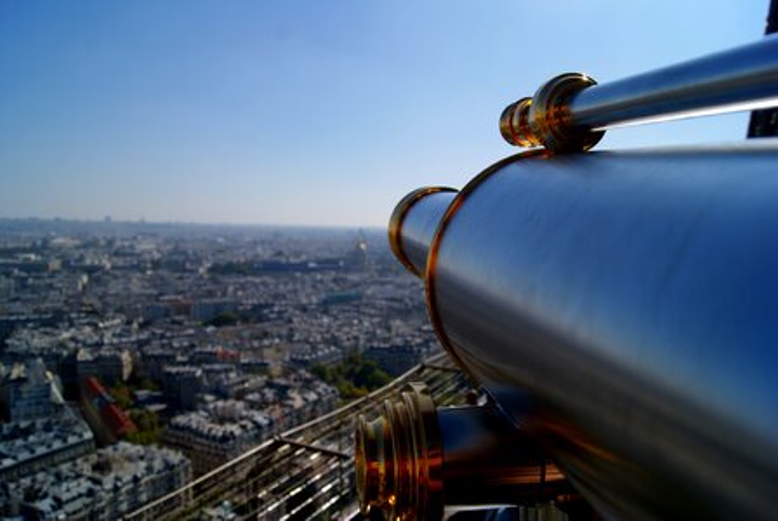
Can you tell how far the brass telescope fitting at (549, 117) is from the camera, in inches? About 19.7 in from the camera.
